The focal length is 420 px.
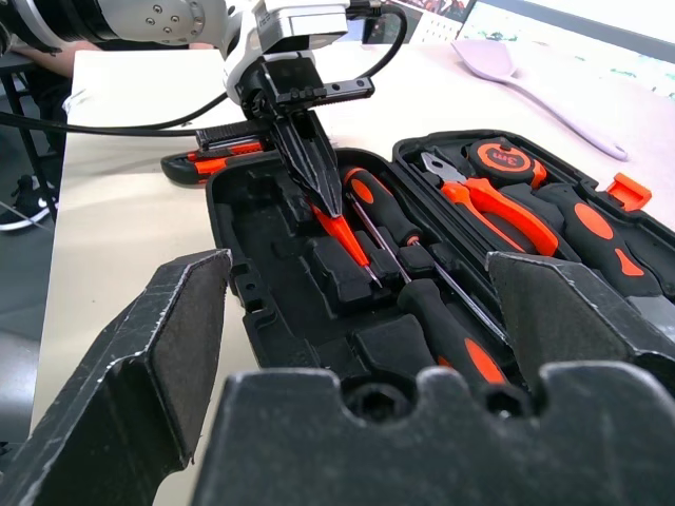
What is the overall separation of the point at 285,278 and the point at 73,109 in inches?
12.04

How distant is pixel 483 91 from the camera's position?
532 millimetres

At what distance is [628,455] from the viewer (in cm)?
4.3

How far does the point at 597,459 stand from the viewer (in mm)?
43

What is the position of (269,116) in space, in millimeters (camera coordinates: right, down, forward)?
(-40, -86, 267)

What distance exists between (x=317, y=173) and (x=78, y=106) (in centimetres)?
28.0

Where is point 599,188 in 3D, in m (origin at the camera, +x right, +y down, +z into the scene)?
(0.232, -0.055, 0.361)

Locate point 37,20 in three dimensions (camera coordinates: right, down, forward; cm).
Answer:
(-18.9, -14.7, 26.5)

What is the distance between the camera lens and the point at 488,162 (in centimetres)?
34.1

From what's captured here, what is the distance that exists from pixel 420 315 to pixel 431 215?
0.283 feet

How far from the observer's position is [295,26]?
0.219 metres

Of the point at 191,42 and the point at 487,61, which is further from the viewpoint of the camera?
the point at 487,61

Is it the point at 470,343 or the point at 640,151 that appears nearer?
the point at 470,343

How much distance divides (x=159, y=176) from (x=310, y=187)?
135 millimetres

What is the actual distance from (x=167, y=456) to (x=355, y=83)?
0.852ft

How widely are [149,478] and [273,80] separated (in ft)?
0.755

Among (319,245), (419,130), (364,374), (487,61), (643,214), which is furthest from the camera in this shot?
(487,61)

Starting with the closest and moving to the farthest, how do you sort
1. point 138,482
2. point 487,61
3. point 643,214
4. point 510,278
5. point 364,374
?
1. point 138,482
2. point 510,278
3. point 364,374
4. point 643,214
5. point 487,61

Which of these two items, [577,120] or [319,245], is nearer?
[319,245]

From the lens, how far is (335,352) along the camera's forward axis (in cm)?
20.1

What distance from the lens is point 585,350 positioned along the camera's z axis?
6.5 centimetres

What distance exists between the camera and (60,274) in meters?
0.246

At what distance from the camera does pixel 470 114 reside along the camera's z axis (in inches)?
18.57
